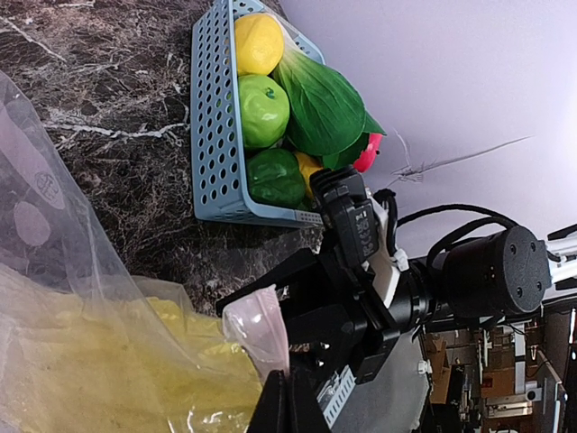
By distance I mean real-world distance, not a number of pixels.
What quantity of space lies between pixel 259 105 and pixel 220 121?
0.039m

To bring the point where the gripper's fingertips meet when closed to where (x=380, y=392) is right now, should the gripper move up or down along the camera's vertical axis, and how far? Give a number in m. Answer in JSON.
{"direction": "down", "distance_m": 0.301}

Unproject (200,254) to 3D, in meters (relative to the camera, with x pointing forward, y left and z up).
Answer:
(0.297, 0.079, -0.037)

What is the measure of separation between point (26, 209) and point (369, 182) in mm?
673

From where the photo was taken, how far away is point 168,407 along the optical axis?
0.609ft

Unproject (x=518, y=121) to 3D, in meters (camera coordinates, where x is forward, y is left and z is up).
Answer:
(0.483, -0.489, 0.197)

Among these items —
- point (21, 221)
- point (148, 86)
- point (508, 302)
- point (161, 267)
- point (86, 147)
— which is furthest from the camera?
point (148, 86)

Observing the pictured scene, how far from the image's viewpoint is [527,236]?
0.161 meters

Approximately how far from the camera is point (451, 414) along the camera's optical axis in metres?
2.531

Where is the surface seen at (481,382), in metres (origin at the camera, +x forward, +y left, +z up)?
(3.190, -2.751, -2.245)

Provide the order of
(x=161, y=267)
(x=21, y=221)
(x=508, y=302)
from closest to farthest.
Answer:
(x=508, y=302) → (x=21, y=221) → (x=161, y=267)

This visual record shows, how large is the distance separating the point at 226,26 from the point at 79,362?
0.338 m

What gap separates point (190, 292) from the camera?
277 millimetres

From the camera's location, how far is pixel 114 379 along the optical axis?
182 mm

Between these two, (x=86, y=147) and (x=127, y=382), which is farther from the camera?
(x=86, y=147)

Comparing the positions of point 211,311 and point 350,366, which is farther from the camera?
point 211,311

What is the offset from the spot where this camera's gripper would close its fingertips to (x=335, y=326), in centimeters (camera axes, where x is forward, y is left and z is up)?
(7.6, -2.9, -0.8)

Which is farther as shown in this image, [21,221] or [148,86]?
[148,86]

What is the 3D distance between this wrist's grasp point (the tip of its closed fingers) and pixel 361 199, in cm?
9.4

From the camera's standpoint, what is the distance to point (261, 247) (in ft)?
1.208

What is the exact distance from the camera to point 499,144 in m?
0.523

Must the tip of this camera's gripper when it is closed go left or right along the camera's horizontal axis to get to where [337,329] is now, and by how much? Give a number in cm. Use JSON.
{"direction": "right", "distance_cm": 3.0}

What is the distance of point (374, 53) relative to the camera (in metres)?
0.599

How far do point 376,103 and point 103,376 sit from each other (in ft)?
2.244

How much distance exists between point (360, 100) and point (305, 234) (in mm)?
212

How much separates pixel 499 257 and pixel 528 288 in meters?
0.035

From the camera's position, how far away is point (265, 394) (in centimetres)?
7.4
